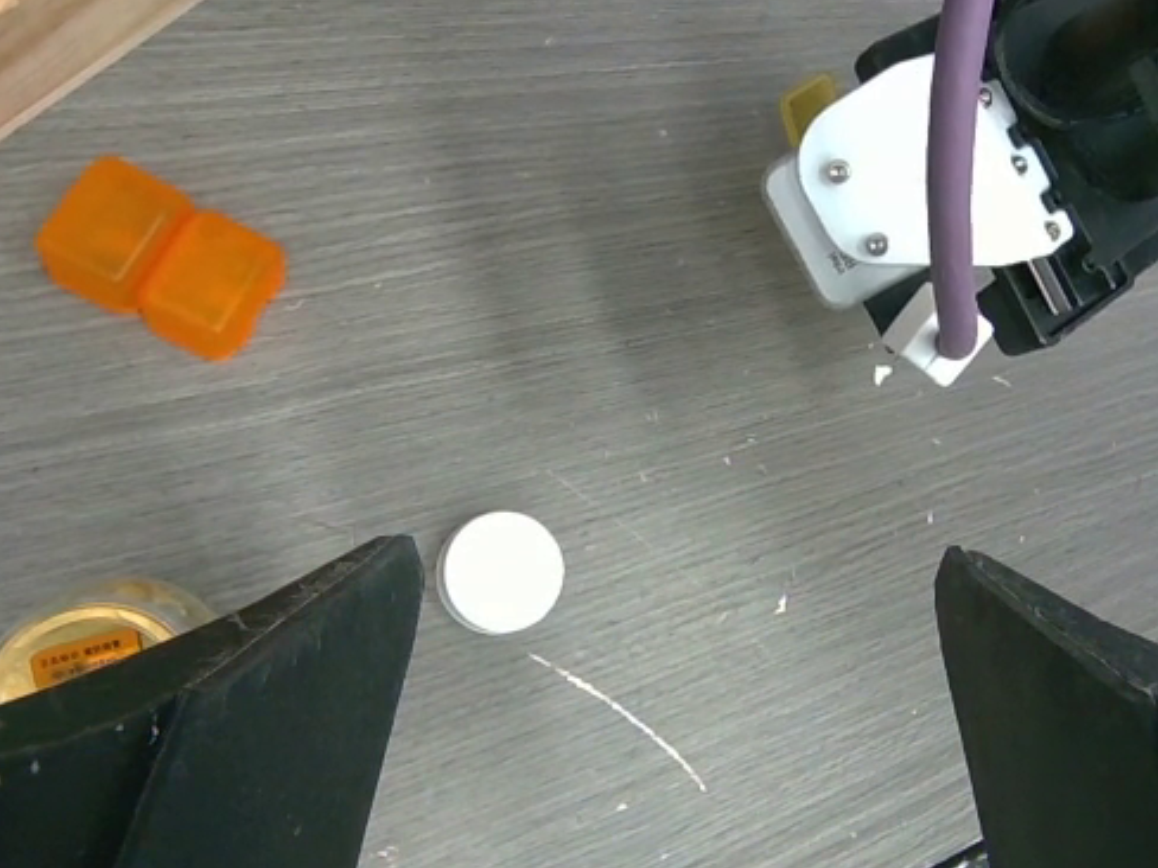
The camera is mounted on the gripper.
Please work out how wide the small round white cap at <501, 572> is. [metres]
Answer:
0.040
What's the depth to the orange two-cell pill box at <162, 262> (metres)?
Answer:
0.262
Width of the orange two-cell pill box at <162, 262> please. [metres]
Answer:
0.035
